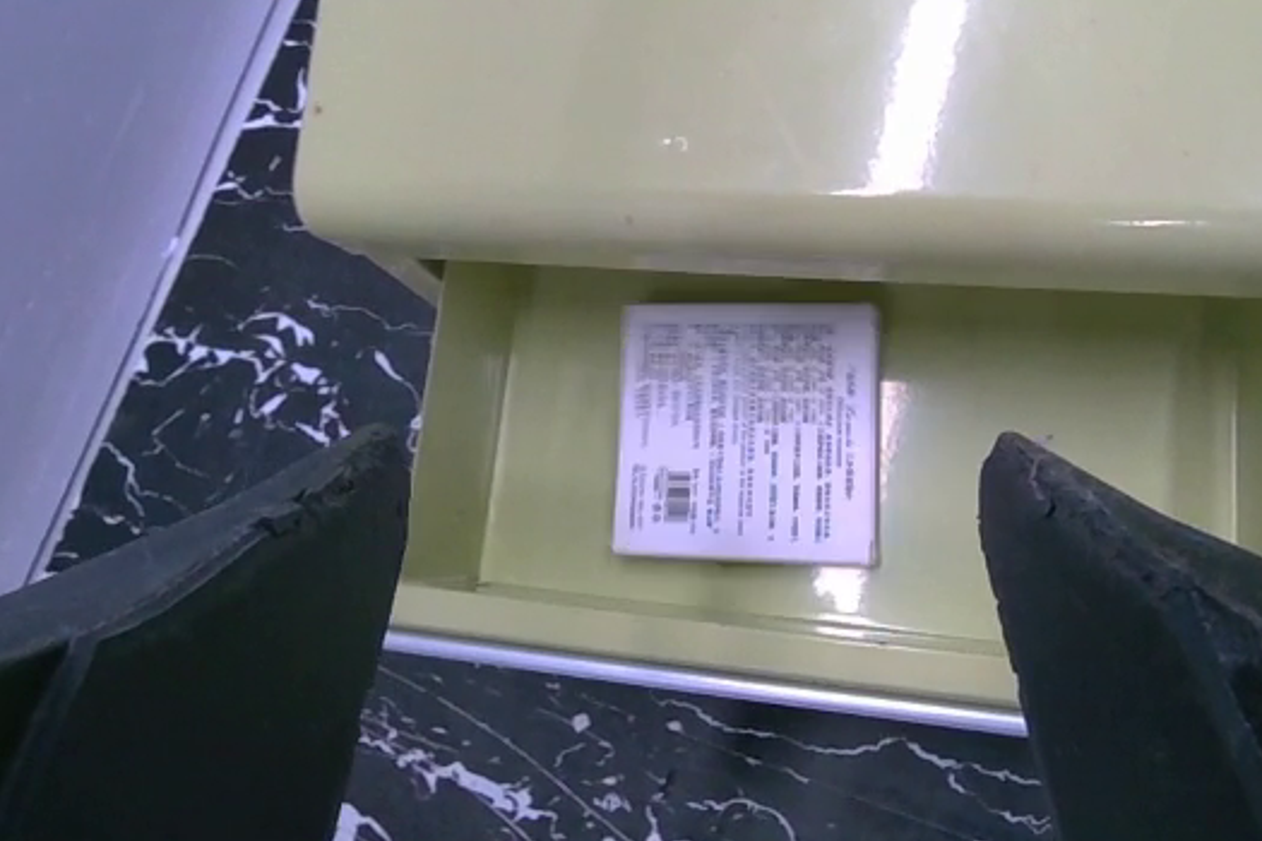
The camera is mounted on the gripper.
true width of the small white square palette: 7.9 centimeters
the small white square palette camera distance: 31.5 centimeters
